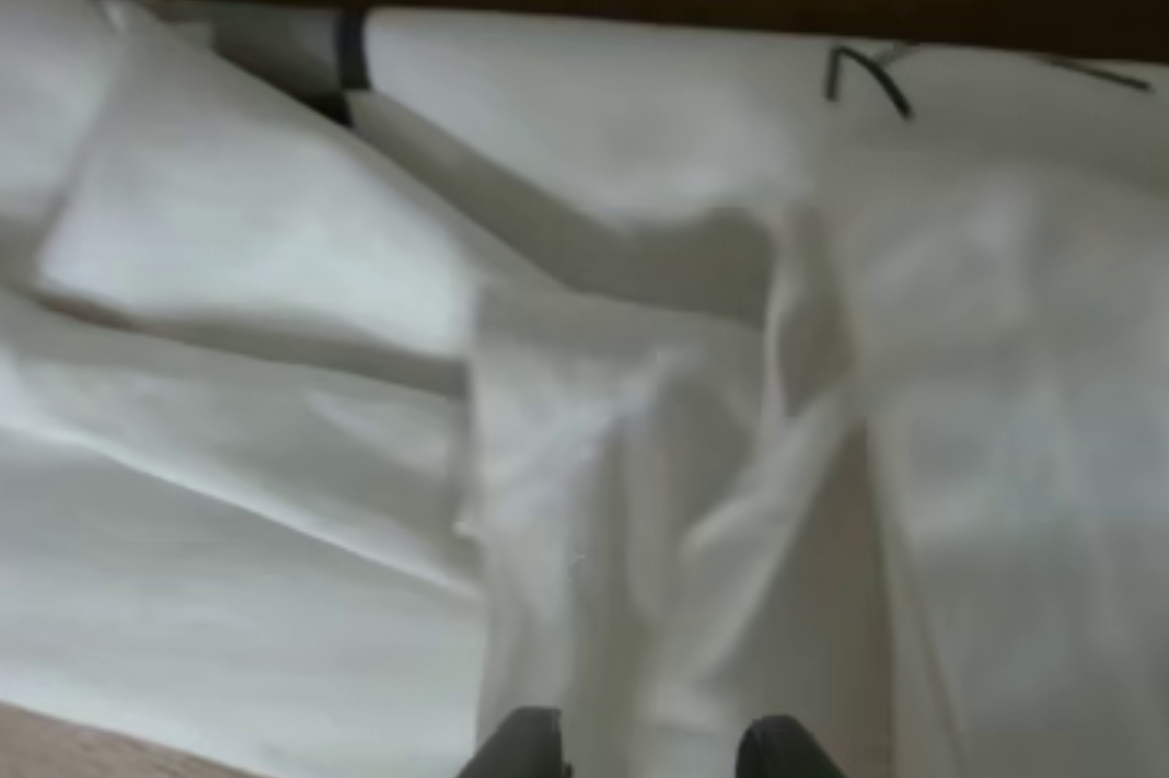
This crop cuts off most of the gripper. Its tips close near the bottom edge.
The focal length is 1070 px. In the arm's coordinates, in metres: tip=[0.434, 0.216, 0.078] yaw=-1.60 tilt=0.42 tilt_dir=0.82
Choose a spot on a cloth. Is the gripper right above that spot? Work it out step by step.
Cloth: at (1075, 428)
Where the gripper would land: (764, 586)
Offset right in the image ≈ 0.037 m
Offset up in the image ≈ 0.022 m
Image right, in the arm's axes = (cos(yaw), sin(yaw)) = (cos(-1.60), sin(-1.60)) = (-0.029, -1.000)
Image up, in the arm's axes = (-sin(yaw), cos(yaw)) = (1.000, -0.029)
Move = offset right · image right + offset up · image up = 0.037 · (-0.029, -1.000) + 0.022 · (1.000, -0.029) = (0.021, -0.038) m
New position = tip + move = (0.434, 0.216) + (0.021, -0.038) = (0.455, 0.178) m
Distance to move = √(0.021² + (-0.038)²) = 0.043 m
Lined up (within 0.02 m)? 0.043 ≥ 0.02, so no
